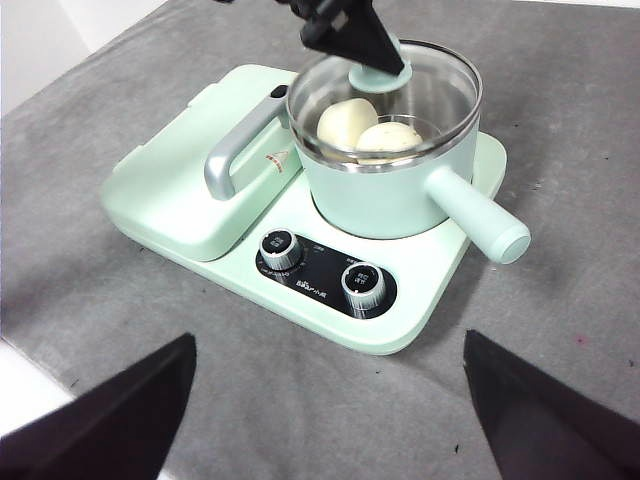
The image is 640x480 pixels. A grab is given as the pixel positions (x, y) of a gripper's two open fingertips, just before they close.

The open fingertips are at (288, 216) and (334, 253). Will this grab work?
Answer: No

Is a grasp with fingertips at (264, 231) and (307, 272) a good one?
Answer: Yes

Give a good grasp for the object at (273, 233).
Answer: [[259, 232], [309, 274]]

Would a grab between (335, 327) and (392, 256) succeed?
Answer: No

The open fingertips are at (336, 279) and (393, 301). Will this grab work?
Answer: Yes

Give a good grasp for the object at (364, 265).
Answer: [[331, 296], [397, 282]]

